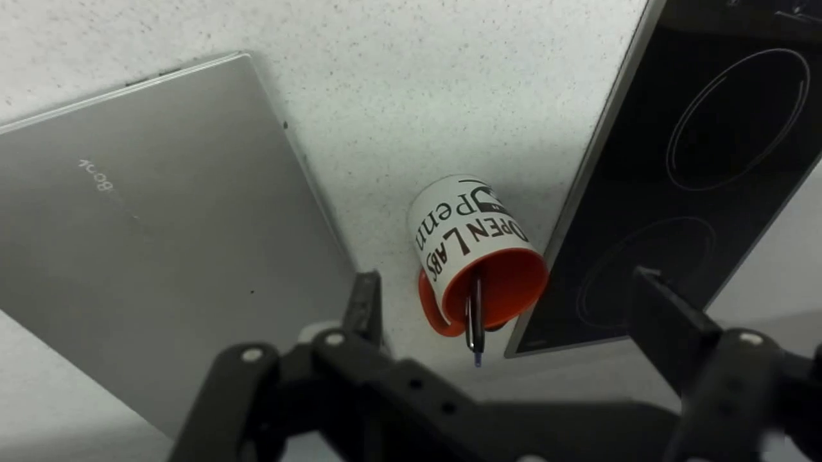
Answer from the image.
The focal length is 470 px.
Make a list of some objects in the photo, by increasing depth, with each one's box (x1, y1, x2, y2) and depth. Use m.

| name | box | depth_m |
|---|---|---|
| silver laptop | [0, 53, 353, 437] | 0.324 |
| white and orange mug | [408, 175, 548, 337] | 0.344 |
| black pen | [466, 272, 485, 367] | 0.360 |
| black electric cooktop | [507, 0, 822, 356] | 0.430 |

